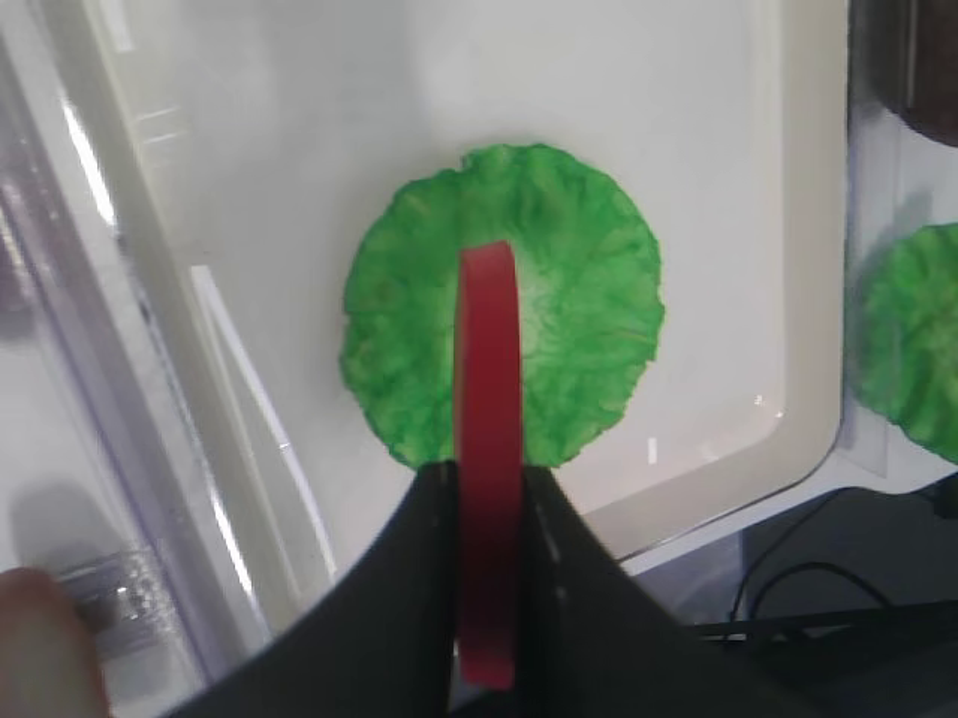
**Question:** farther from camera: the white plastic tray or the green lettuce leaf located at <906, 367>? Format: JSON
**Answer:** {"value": "green lettuce leaf"}

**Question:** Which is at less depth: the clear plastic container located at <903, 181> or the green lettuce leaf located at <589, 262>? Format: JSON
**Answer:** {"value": "green lettuce leaf"}

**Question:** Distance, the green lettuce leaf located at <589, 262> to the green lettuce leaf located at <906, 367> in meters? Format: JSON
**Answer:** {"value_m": 0.191}

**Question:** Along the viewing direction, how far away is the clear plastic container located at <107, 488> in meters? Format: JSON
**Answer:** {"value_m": 0.246}

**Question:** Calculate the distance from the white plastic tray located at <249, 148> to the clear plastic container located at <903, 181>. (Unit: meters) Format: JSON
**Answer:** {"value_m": 0.276}

